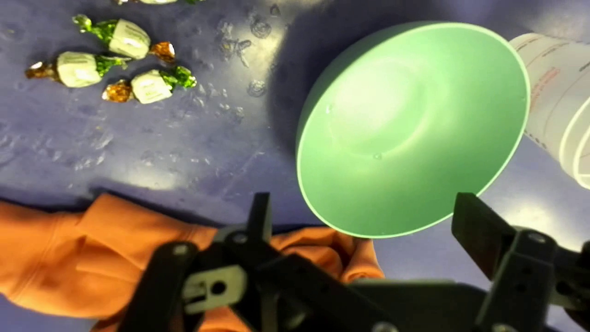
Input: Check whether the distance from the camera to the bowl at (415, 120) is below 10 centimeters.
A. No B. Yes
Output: A
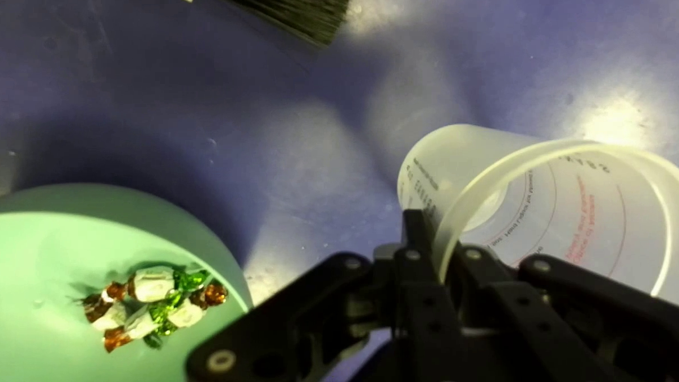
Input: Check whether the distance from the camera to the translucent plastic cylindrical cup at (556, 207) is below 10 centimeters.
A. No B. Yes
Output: A
